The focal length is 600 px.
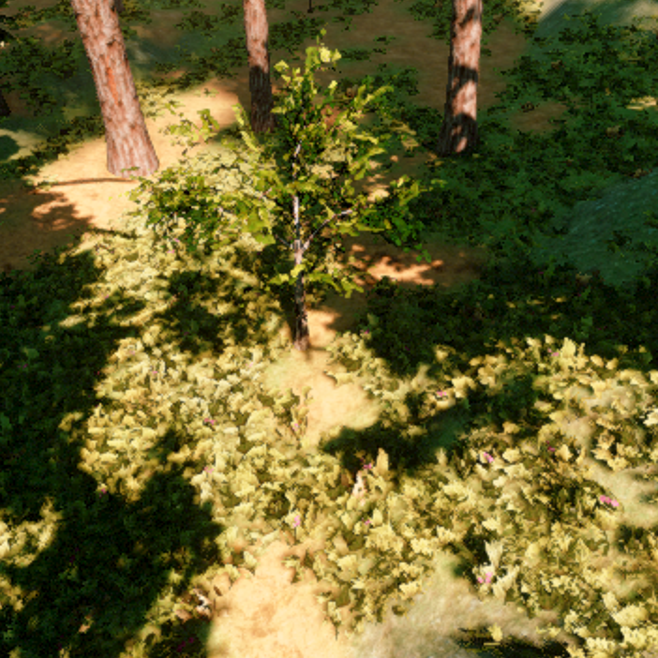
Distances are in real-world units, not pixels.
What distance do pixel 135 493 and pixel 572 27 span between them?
2053 centimetres

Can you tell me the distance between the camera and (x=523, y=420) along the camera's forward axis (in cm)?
871

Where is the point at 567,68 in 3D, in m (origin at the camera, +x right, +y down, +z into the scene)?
(7.65, -8.40, 18.25)

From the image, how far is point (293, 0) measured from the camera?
25793 millimetres

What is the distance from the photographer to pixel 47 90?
739 inches

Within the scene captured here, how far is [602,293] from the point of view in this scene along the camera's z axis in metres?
10.7

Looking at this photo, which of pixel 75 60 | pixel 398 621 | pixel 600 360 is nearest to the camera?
pixel 398 621

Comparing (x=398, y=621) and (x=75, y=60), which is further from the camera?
(x=75, y=60)

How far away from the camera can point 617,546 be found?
7279 millimetres

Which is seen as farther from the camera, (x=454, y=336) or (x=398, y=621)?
(x=454, y=336)

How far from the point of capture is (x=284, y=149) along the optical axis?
1671cm

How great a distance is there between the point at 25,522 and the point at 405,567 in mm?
5466

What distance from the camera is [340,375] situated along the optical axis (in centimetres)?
1056

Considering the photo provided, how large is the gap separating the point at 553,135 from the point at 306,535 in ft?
39.3

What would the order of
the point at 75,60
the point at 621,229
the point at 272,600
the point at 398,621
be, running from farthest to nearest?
the point at 75,60 > the point at 621,229 > the point at 272,600 > the point at 398,621

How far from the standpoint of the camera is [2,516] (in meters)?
9.25

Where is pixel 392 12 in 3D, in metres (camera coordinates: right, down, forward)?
(2.77, -13.76, 24.44)

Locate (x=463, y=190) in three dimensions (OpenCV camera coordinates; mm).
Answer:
(3306, -3441, 14288)

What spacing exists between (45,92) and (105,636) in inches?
667

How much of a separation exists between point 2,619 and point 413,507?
5.42m

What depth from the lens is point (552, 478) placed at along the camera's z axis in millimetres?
8049

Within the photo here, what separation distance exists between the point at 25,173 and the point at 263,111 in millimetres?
6757

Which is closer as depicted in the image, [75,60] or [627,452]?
[627,452]
